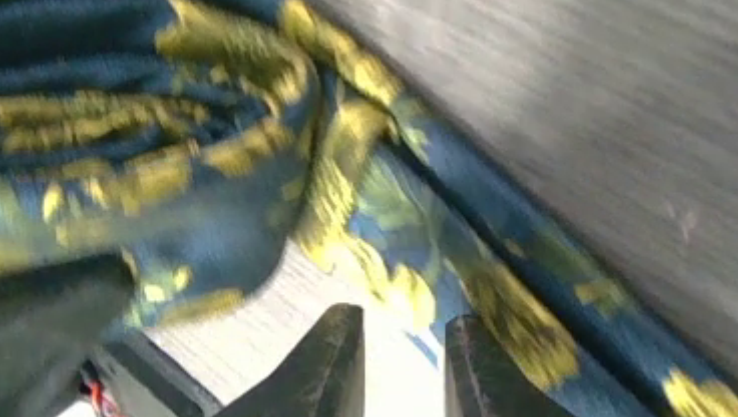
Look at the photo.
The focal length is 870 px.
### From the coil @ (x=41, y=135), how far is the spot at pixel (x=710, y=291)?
About 9.9 centimeters.

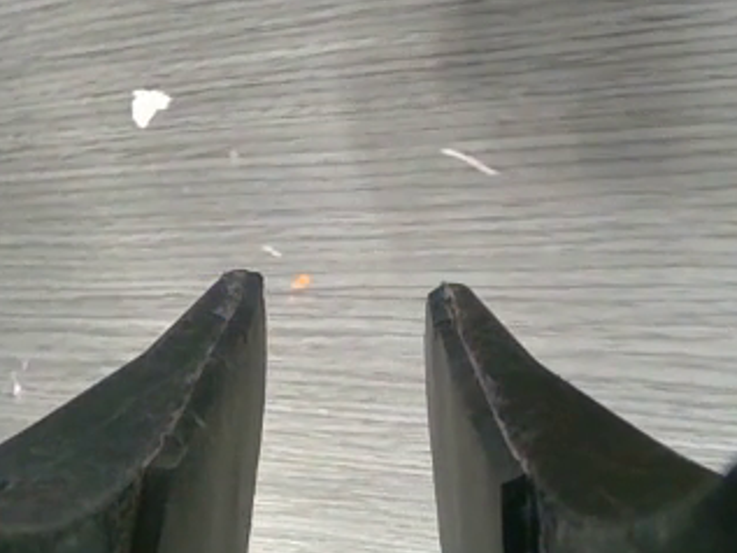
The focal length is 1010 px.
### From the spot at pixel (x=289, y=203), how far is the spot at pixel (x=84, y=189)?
About 5.0 centimeters.

